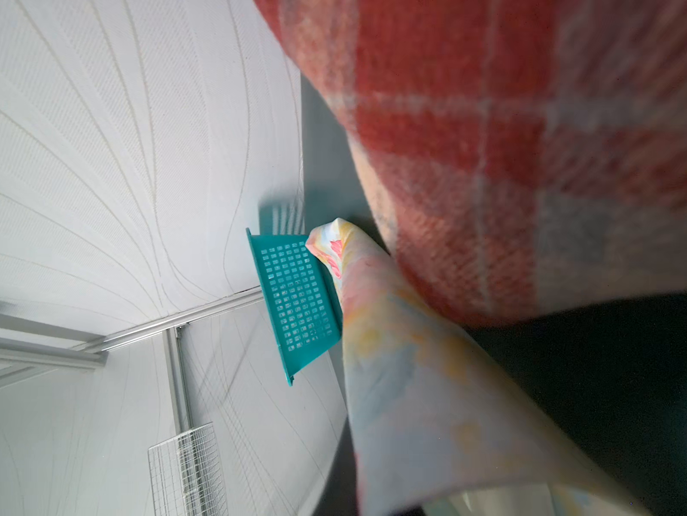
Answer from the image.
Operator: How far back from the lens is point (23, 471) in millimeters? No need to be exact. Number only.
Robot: 732
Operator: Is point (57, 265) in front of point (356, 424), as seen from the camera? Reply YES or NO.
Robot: NO.
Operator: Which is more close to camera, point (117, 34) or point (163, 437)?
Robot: point (117, 34)
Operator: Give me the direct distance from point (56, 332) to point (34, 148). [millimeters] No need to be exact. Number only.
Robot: 543
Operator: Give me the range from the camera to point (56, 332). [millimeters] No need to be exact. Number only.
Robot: 679
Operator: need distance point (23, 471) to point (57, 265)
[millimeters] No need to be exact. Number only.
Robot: 589
